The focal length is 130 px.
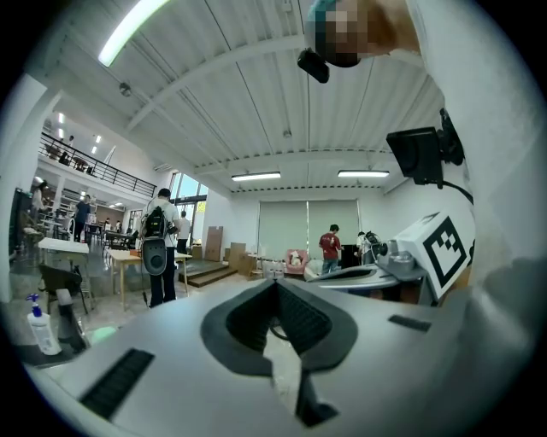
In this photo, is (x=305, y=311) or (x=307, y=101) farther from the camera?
(x=307, y=101)

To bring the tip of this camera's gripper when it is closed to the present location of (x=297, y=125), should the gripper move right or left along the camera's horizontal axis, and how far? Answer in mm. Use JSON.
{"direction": "right", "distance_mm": 332}

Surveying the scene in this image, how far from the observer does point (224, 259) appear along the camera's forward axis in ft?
11.772

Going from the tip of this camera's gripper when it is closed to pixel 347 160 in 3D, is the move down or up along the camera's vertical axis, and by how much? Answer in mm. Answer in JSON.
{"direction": "up", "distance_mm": 1068}

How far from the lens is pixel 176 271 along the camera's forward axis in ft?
7.004

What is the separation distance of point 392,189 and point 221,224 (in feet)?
17.225

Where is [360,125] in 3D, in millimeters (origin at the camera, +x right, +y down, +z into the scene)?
(1239, -1326, 1399)

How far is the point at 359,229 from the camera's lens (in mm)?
3213

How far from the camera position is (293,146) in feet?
6.603

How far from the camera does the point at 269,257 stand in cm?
354.8

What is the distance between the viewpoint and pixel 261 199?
149.92 inches

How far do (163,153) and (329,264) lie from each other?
3.895m

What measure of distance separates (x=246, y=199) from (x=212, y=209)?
1.153 m

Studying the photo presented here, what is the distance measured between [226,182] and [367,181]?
3852 millimetres

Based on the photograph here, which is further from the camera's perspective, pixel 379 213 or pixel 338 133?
pixel 379 213

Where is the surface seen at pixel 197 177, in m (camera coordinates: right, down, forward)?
(-1.761, -0.932, 2.658)

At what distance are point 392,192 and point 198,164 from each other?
17.186 ft

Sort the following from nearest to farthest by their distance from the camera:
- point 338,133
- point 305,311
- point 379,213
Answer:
1. point 305,311
2. point 338,133
3. point 379,213

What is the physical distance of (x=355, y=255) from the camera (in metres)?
2.569

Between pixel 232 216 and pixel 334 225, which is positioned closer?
pixel 334 225

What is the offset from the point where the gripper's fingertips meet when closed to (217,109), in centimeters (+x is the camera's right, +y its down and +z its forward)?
(-73.0, -144.8, 116.7)

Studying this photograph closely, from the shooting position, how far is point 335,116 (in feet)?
4.405

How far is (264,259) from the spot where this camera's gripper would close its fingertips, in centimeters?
340.3

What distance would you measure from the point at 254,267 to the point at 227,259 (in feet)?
3.066

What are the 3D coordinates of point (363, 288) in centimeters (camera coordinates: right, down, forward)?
(9.8, 7.7, 11.3)

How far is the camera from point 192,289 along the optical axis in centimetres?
188.6

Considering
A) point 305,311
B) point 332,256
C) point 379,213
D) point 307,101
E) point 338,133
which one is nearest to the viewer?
point 305,311
